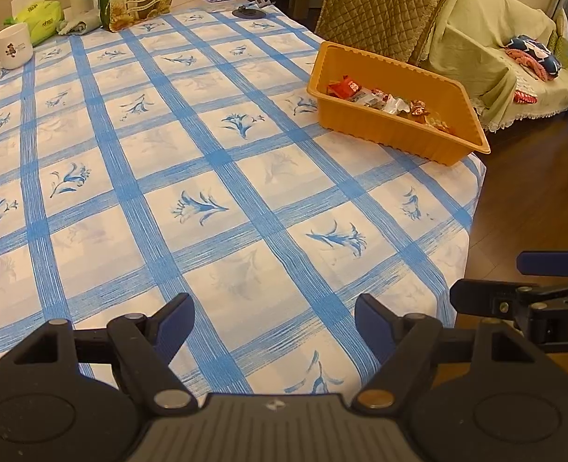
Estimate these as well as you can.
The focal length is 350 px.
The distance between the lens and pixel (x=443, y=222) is 16.3 in.
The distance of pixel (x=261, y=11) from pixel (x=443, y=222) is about 28.5 in.
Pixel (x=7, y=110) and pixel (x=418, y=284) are 26.8 in apart.
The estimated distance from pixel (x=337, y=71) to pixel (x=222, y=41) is 10.0 in.
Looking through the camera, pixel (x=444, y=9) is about 64.7 in away.
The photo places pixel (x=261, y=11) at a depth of 30.8 in.
